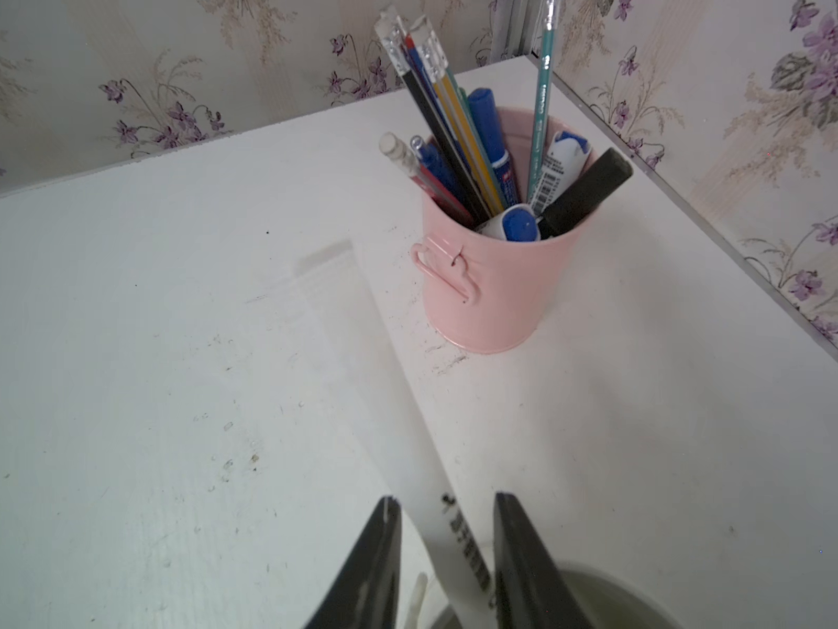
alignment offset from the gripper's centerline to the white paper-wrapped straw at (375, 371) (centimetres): left by 4.7; down by 5.6
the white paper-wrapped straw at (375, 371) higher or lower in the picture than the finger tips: higher
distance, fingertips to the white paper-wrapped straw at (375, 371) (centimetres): 15.7
